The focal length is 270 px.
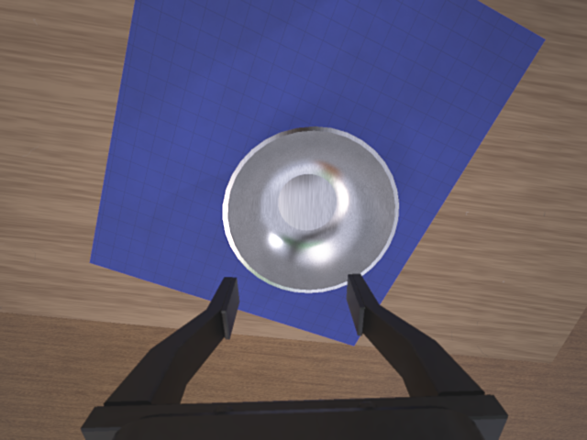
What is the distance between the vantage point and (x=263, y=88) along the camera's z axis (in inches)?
8.92

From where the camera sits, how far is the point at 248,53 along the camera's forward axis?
0.218 meters

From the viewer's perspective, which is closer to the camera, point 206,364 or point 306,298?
point 306,298

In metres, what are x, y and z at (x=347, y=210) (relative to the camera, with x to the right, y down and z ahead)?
(0.052, -0.009, 0.259)

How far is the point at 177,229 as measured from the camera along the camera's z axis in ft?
0.884

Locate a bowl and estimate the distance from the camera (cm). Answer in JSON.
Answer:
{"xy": [311, 209], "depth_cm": 26.0}

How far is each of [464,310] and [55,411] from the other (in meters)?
2.139

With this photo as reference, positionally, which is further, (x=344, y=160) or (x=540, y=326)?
(x=540, y=326)

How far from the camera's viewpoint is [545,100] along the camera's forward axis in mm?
235

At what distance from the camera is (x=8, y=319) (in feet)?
4.127

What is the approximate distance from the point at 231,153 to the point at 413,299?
0.254m

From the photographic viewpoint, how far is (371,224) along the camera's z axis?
242 millimetres

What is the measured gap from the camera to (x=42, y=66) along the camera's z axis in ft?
0.718

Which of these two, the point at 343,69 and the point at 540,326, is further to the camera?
the point at 540,326

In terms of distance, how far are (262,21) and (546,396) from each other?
7.462 ft

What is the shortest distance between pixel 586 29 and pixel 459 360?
1.619 meters

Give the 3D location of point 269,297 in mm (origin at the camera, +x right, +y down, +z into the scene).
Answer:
(-27, 87, 300)

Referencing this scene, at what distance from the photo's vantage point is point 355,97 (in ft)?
0.756
